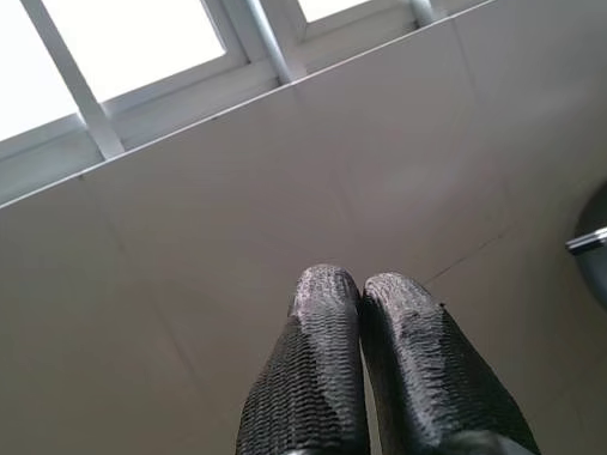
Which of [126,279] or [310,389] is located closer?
[310,389]

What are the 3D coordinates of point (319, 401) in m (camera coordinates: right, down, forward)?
(0.002, 0.022, 0.060)

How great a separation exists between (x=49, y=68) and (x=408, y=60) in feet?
1.174

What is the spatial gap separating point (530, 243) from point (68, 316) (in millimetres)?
498

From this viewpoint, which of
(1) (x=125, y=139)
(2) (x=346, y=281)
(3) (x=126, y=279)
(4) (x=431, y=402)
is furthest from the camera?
(1) (x=125, y=139)

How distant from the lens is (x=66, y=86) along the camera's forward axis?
46.8 centimetres

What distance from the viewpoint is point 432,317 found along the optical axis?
0.239 ft

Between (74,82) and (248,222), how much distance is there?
0.704 ft

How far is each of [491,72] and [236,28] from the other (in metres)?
0.292

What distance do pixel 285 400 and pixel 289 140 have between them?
41.6 cm

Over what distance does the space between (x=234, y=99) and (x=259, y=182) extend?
0.131m

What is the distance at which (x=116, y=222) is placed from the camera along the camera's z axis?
0.409 m

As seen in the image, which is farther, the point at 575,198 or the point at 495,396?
the point at 575,198

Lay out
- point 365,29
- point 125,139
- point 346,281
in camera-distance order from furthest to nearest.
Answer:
point 365,29 > point 125,139 > point 346,281

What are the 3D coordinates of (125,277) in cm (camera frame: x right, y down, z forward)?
(-14.9, 4.2, 41.0)

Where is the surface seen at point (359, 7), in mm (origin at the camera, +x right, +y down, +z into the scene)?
(67, -262, 576)

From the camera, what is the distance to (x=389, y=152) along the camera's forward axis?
1.646 ft

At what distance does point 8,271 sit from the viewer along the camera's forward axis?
0.381 meters

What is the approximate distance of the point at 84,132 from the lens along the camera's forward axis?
0.479 m

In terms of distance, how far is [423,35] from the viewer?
20.41 inches

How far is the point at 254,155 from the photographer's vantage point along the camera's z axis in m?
0.452

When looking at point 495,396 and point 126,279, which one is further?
point 126,279

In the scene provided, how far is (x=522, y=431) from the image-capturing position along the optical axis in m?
0.061
